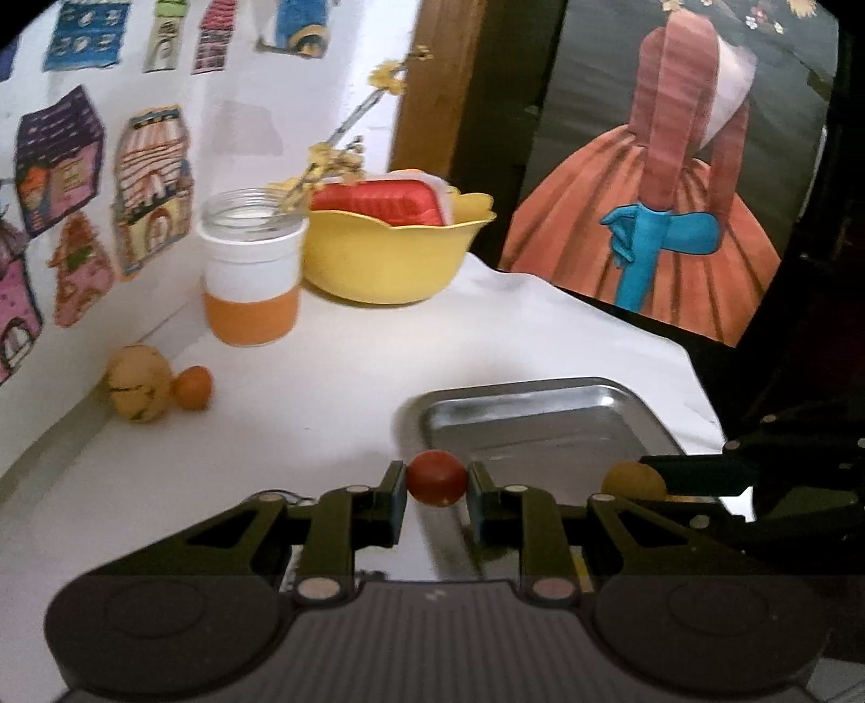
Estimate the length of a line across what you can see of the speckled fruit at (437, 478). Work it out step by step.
Real size ≈ 2.3 cm
Endpoints: (437, 450), (437, 506)
Size in the image = 506 − 450 = 56 px
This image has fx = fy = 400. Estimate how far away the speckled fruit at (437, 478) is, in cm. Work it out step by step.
Distance from the camera = focal length × real size ÷ size in the image = 400 × 2.3 ÷ 56 = 16.4 cm
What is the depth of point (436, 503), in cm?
15.3
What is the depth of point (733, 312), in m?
0.706
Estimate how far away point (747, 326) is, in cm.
71.6
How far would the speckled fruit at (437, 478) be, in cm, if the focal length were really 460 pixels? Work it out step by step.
Distance from the camera = focal length × real size ÷ size in the image = 460 × 2.3 ÷ 56 = 18.9 cm
